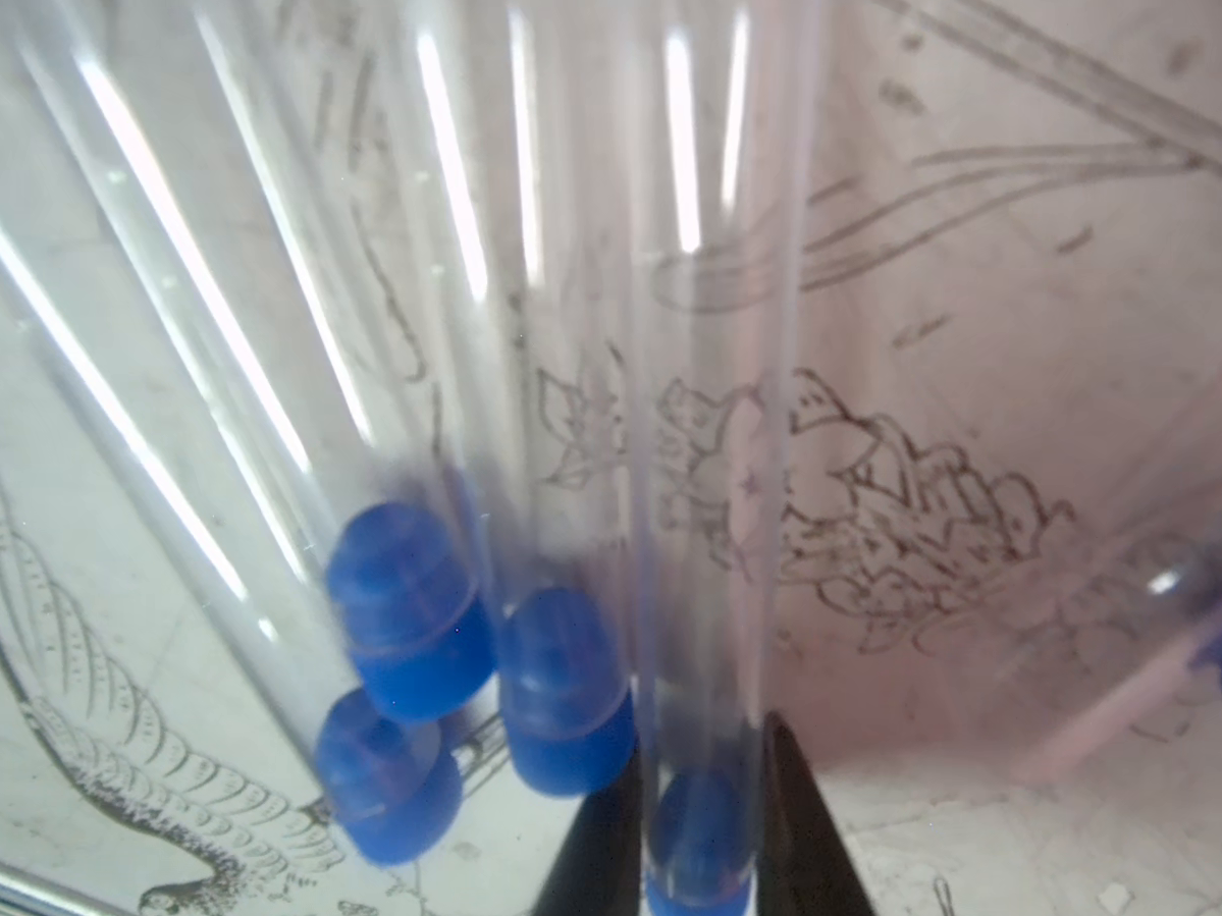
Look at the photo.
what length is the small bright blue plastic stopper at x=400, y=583 roughly 23 mm
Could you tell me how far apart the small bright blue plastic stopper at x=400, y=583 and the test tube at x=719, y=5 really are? roughly 62 mm
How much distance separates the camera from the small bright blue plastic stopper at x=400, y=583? roughly 75 mm
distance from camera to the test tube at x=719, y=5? roughly 52 mm
